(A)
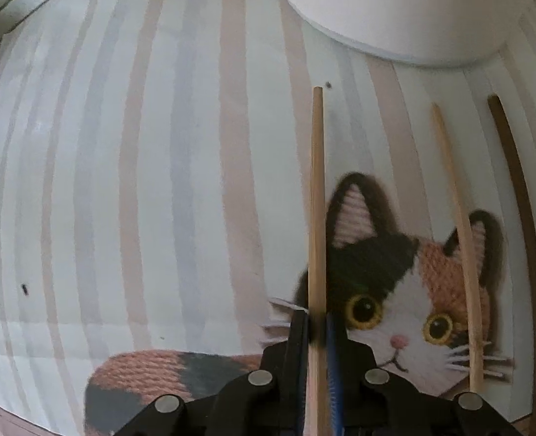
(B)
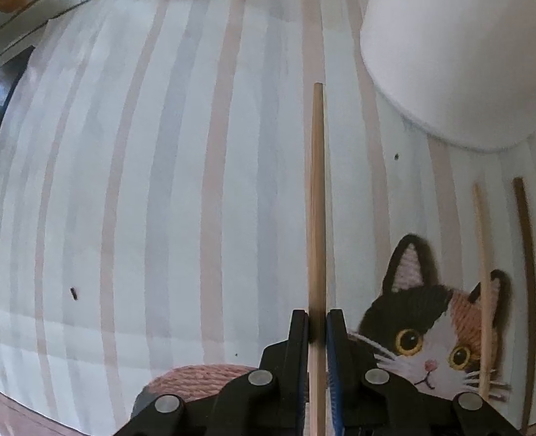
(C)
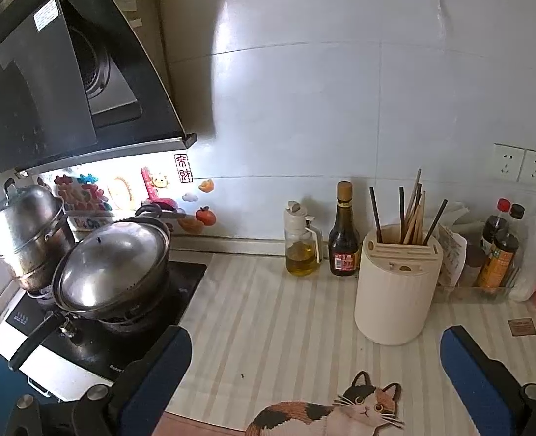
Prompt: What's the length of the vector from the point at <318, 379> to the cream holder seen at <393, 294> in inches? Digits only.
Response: 8.6

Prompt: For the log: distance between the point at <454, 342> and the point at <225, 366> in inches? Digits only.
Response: 21.6

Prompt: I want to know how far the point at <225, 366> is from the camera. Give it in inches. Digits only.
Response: 21.7

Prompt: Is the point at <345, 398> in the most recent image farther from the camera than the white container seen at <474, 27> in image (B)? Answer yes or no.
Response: yes

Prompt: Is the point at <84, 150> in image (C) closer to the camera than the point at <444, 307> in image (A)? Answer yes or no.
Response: no

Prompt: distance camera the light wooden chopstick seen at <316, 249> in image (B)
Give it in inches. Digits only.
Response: 5.0

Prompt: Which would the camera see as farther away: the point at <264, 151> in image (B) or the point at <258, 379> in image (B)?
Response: point at <264, 151> in image (B)

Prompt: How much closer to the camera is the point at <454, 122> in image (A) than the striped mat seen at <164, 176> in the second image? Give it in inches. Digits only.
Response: 2.4

